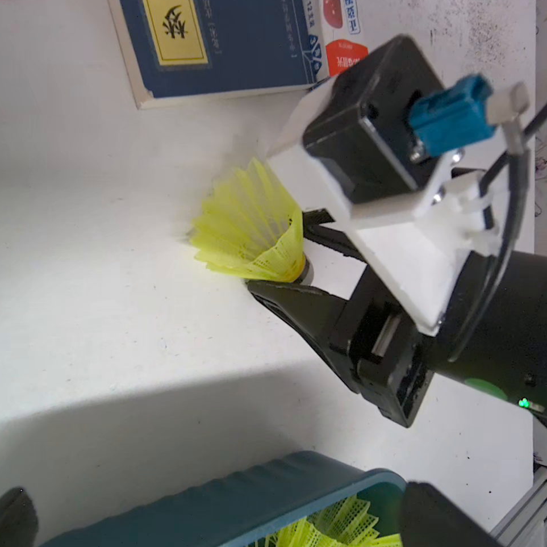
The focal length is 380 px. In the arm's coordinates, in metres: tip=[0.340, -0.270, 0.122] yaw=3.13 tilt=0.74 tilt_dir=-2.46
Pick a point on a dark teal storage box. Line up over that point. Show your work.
Dark teal storage box: pixel (184, 522)
Going straight down, the gripper lands at: (94, 395)
Error right in the image ≈ 0.031 m
Error up in the image ≈ -0.052 m
Image right, in the arm's axes = (cos(yaw), sin(yaw)) = (cos(3.13), sin(3.13)) = (-1.000, 0.012)
Image up, in the arm's axes = (-sin(yaw), cos(yaw)) = (-0.012, -1.000)
Move = error right × image right + error up × image up = 0.031 × (-1.000, 0.012) + (-0.052) × (-0.012, -1.000) = (-0.030, 0.052) m
New position = tip + move = (0.340, -0.270) + (-0.030, 0.052) = (0.310, -0.218) m
Length of the move = √((-0.030)² + 0.052²) = 0.060 m
Already lined up (within 0.02 m)? 0.060 ≥ 0.02, so no
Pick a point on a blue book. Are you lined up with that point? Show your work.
Blue book: pixel (214, 22)
Going straight down, the gripper lands at: (94, 395)
Error right in the image ≈ 0.060 m
Error up in the image ≈ 0.179 m
Image right, in the arm's axes = (cos(yaw), sin(yaw)) = (cos(3.13), sin(3.13)) = (-1.000, 0.012)
Image up, in the arm's axes = (-sin(yaw), cos(yaw)) = (-0.012, -1.000)
Move = error right × image right + error up × image up = 0.060 × (-1.000, 0.012) + 0.179 × (-0.012, -1.000) = (-0.062, -0.178) m
New position = tip + move = (0.340, -0.270) + (-0.062, -0.178) = (0.278, -0.448) m
Length of the move = √((-0.062)² + (-0.178)²) = 0.188 m
Lined up (within 0.02 m)? 0.188 ≥ 0.02, so no
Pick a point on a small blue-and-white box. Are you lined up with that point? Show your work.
Small blue-and-white box: pixel (338, 11)
Going straight down, the gripper lands at: (94, 395)
Error right in the image ≈ 0.153 m
Error up in the image ≈ 0.215 m
Image right, in the arm's axes = (cos(yaw), sin(yaw)) = (cos(3.13), sin(3.13)) = (-1.000, 0.012)
Image up, in the arm's axes = (-sin(yaw), cos(yaw)) = (-0.012, -1.000)
Move = error right × image right + error up × image up = 0.153 × (-1.000, 0.012) + 0.215 × (-0.012, -1.000) = (-0.156, -0.213) m
New position = tip + move = (0.340, -0.270) + (-0.156, -0.213) = (0.184, -0.483) m
Length of the move = √((-0.156)² + (-0.213)²) = 0.264 m
Lined up (within 0.02 m)? 0.264 ≥ 0.02, so no
